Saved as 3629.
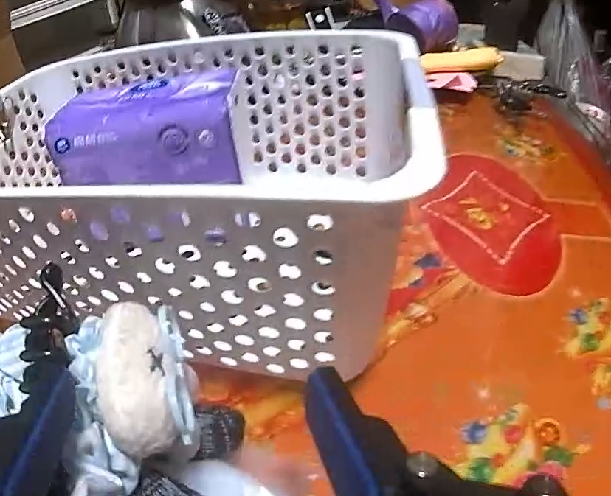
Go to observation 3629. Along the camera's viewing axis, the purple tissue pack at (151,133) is 237 millimetres out.
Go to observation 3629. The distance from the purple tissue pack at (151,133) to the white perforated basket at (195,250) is 116 millimetres.
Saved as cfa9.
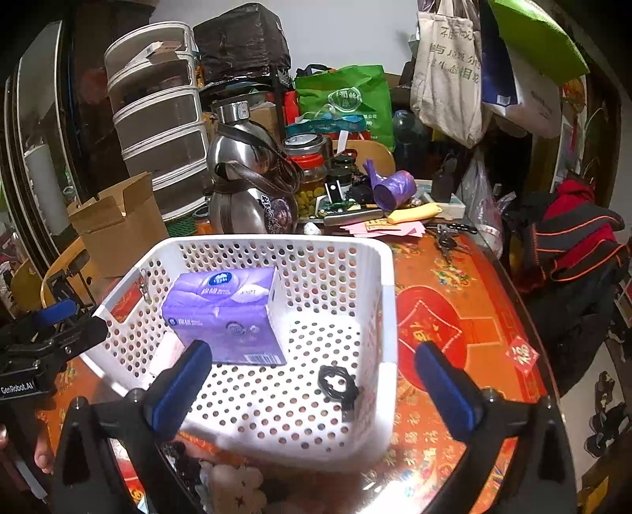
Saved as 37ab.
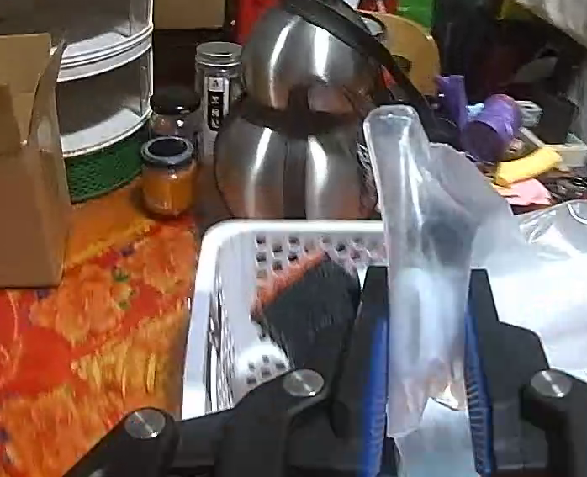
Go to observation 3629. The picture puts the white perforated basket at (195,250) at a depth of 154 millimetres.
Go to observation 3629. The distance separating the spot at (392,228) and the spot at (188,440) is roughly 94 millimetres.
